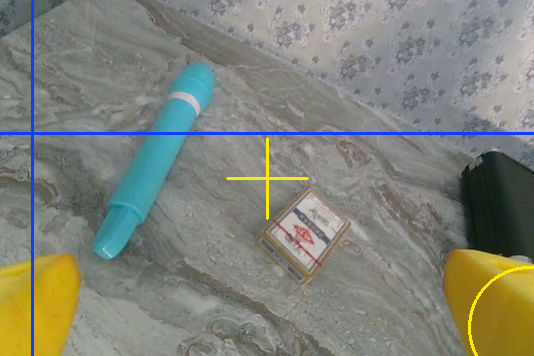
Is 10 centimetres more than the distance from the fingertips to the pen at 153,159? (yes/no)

no

